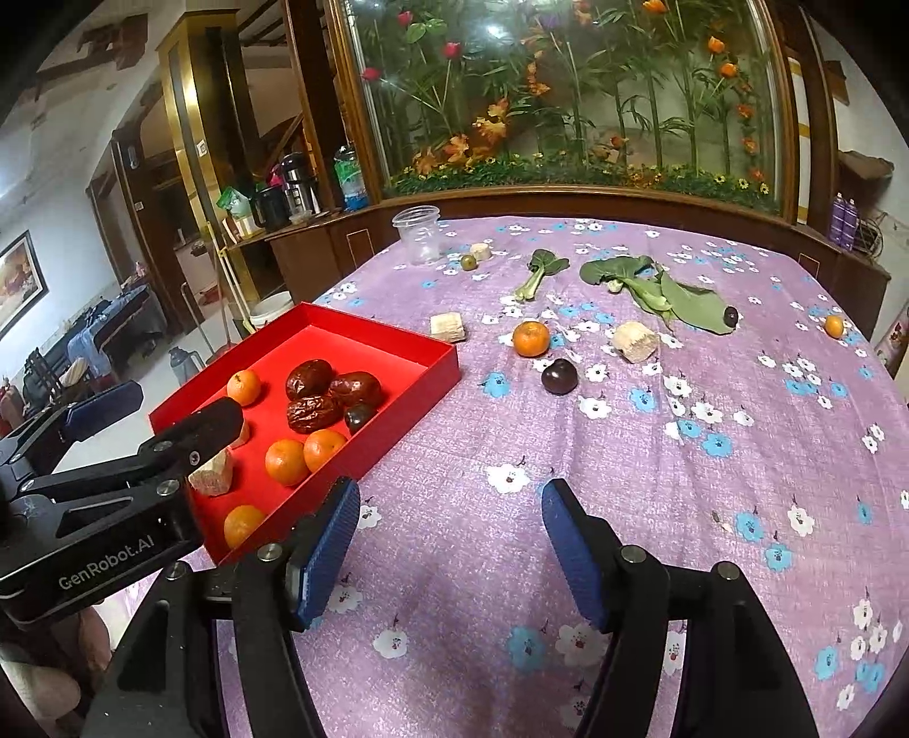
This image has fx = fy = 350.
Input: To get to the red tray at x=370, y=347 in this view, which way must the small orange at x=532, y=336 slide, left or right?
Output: Left
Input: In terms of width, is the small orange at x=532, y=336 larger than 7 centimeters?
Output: No
